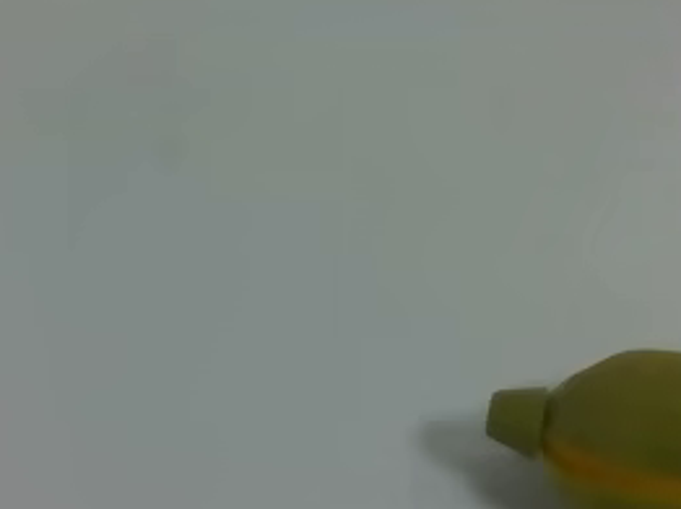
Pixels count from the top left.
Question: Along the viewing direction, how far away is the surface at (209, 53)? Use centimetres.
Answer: Approximately 51.1 cm

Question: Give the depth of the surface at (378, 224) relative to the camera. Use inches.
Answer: Approximately 18.3 in

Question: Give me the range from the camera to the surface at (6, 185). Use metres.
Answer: Approximately 0.477 m

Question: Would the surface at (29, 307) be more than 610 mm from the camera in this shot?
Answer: No

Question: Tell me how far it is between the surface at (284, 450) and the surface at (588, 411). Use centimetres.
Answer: Approximately 8.6 cm

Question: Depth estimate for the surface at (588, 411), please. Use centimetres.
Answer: Approximately 37.1 cm

